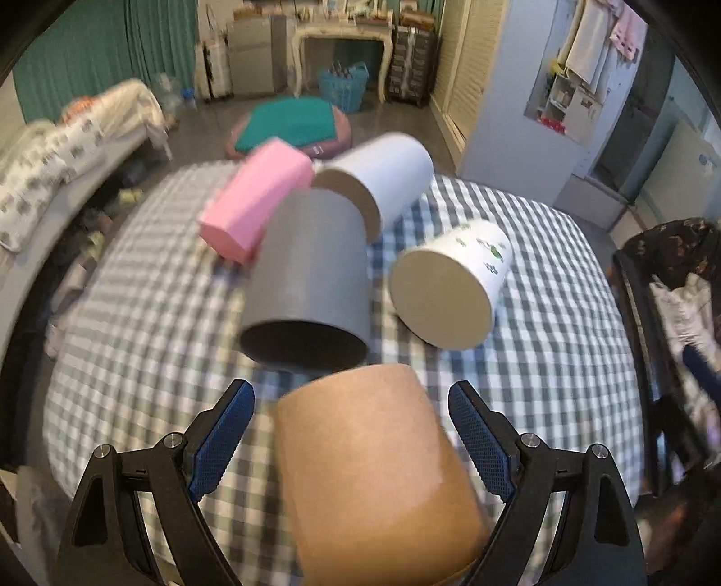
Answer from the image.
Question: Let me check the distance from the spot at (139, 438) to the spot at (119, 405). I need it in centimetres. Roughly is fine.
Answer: 3

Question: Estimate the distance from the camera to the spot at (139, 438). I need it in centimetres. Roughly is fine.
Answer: 13

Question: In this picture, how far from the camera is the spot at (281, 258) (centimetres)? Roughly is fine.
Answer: 13

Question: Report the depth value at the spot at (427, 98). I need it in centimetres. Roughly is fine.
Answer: 173

